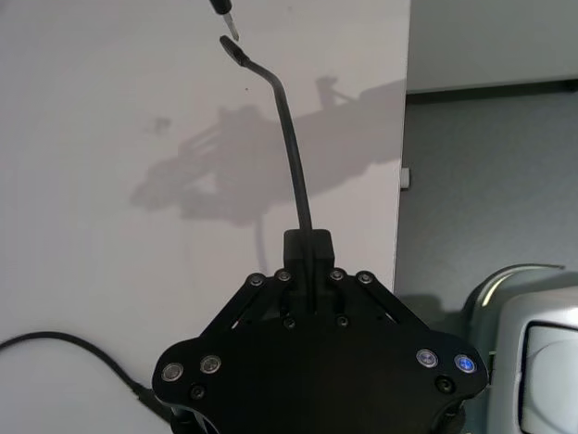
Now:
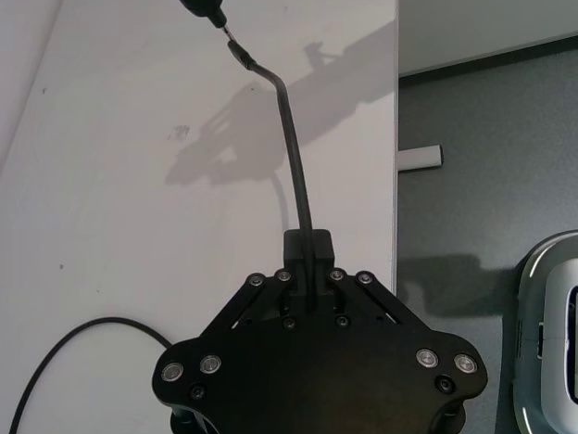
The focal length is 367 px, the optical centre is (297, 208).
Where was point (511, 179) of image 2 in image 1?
[473, 209]
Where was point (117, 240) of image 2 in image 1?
[64, 232]
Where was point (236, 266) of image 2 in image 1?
[211, 279]
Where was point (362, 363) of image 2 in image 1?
on the gripper
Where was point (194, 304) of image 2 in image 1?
[156, 320]
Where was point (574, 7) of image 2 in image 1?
[544, 56]
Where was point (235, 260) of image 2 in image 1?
[210, 272]
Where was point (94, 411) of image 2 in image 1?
out of view
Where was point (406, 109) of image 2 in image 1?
hidden
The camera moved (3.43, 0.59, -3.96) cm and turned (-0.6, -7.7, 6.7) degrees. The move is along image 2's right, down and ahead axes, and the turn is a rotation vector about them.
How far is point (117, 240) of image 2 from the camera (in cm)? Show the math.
Match in image 1: (64, 232)
Lens distortion: small
Without the rotation = (64, 232) rotated by (0.6, 7.7, -6.7) degrees = (132, 249)
Disparity in x = 132 - 117 = 15 px
Pixels from centre = 132 - 297 = -165 px
Depth = (focal length * move right - pixels from centre * move ahead) / disparity = (367 * 3.43 - (-165) * (-3.96)) / 15 = (1258.81 - 653.4) / 15 = 605.41 / 15 = 40.4 cm
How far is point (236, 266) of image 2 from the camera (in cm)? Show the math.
Match in image 1: (211, 279)
Lens distortion: small
Without the rotation = (211, 279) rotated by (0.6, 7.7, -6.7) degrees = (270, 280)
Disparity in x = 270 - 236 = 34 px
Pixels from centre = 270 - 297 = -27 px
Depth = (focal length * move right - pixels from centre * move ahead) / disparity = (367 * 3.43 - (-27) * (-3.96)) / 34 = (1258.81 - 106.92) / 34 = 1151.89 / 34 = 33.9 cm
